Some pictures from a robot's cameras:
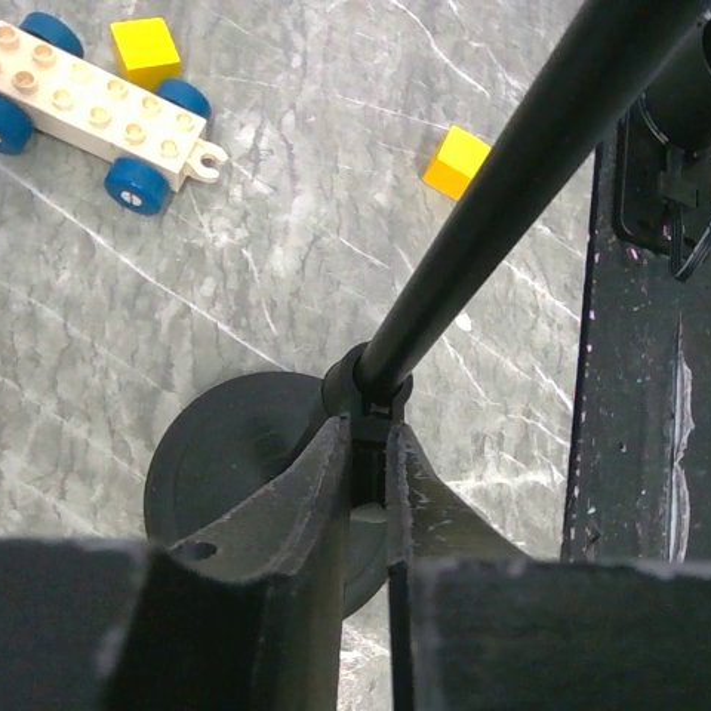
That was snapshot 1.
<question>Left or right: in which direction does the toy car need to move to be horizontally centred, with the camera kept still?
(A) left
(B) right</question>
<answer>B</answer>
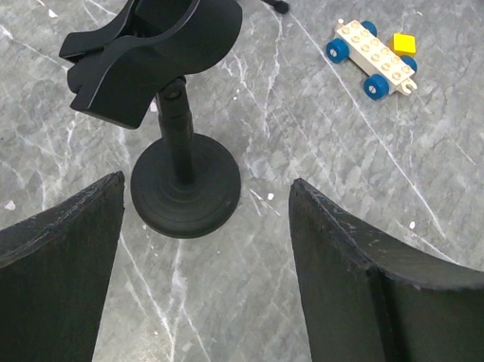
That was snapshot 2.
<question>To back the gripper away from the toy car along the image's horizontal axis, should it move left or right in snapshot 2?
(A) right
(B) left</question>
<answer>B</answer>
